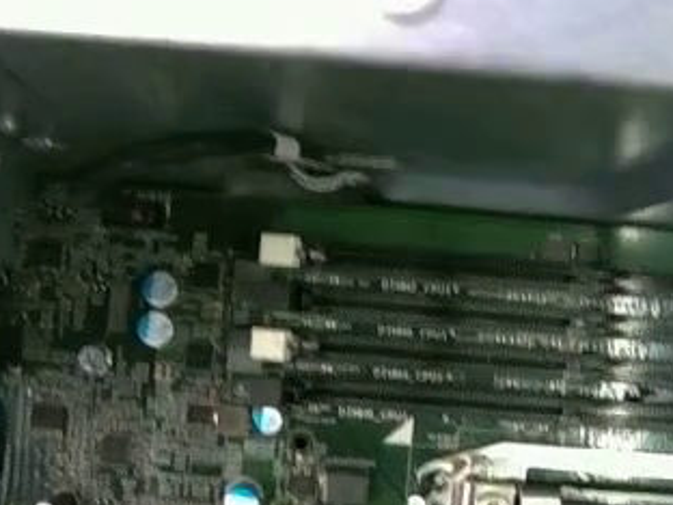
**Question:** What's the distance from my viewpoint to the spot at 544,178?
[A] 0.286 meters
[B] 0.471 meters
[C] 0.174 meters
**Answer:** [C]

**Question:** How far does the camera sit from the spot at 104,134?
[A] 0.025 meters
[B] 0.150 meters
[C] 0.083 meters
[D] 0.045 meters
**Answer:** [B]

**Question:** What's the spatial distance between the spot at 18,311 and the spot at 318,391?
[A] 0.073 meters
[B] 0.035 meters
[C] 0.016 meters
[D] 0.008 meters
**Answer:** [A]

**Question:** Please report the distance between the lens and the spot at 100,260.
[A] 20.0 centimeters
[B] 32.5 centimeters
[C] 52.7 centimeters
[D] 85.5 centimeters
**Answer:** [A]

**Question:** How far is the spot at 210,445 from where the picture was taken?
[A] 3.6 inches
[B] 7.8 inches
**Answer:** [B]

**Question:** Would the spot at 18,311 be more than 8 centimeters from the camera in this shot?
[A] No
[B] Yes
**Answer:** [B]

